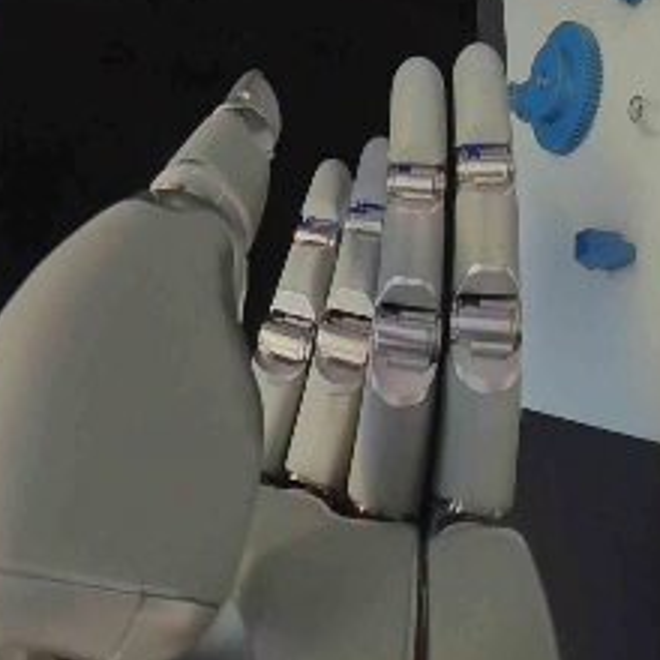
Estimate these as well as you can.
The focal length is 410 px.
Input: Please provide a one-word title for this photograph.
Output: Robotics
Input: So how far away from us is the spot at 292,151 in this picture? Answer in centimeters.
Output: Somewhere near 60.8 cm.
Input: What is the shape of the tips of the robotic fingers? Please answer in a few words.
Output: Rounded, like a dome
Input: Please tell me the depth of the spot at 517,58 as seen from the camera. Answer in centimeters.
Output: About 26.6 cm.
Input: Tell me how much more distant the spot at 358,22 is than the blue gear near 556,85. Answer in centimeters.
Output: About 41.5 cm.
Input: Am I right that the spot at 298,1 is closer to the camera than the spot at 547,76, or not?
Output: no
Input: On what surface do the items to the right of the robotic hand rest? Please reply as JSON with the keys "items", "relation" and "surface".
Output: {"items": "blue objects", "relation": "on", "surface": "white surface"}
